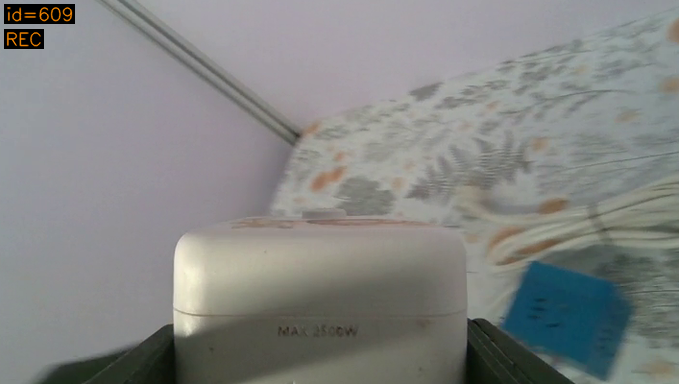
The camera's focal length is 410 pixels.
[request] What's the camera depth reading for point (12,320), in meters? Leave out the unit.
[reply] 0.542
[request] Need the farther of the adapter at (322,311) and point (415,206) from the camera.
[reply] point (415,206)
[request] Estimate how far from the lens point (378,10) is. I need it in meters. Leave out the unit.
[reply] 0.534
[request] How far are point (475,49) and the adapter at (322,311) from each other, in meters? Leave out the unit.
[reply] 0.544
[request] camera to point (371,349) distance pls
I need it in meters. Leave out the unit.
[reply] 0.074
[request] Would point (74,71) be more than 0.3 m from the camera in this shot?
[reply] yes
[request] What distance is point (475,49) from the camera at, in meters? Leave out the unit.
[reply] 0.544
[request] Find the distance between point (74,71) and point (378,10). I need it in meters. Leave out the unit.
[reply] 0.472
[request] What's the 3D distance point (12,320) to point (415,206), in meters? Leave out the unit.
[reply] 0.573
